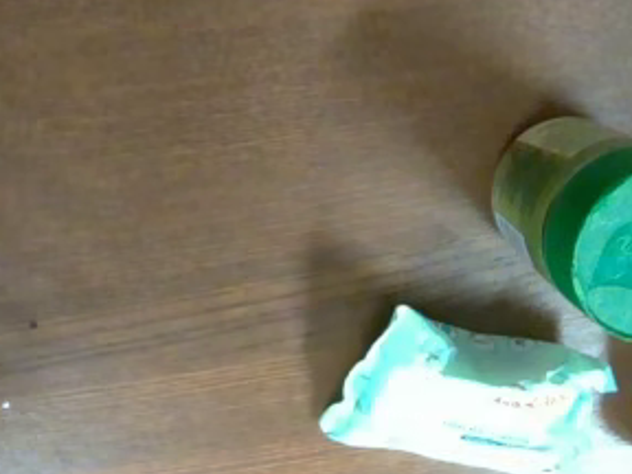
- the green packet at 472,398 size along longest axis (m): 0.112
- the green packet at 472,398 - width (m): 0.058
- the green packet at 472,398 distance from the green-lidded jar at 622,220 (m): 0.108
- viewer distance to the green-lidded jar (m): 0.239
